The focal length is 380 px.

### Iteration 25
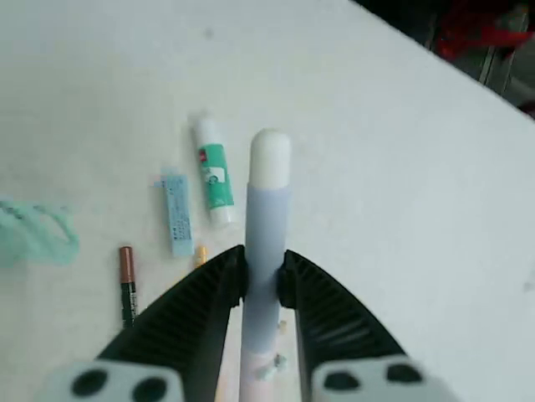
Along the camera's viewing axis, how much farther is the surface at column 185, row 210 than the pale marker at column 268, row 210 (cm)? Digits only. 17

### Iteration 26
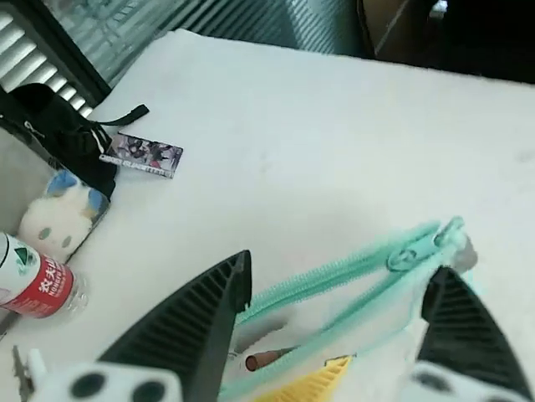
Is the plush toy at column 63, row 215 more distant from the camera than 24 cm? yes
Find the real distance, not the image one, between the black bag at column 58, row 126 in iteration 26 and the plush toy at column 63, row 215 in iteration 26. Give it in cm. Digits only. 11
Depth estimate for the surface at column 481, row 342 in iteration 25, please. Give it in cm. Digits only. 35
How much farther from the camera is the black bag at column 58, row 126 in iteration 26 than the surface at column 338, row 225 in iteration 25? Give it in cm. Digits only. 13
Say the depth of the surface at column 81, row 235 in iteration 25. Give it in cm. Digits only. 28
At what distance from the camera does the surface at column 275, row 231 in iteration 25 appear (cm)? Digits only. 13
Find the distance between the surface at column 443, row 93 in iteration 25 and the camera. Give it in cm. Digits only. 39
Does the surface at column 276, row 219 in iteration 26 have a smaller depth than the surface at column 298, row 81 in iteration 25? no
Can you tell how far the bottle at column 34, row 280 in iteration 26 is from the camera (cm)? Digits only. 39
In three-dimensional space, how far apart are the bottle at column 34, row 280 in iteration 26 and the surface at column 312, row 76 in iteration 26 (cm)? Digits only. 43
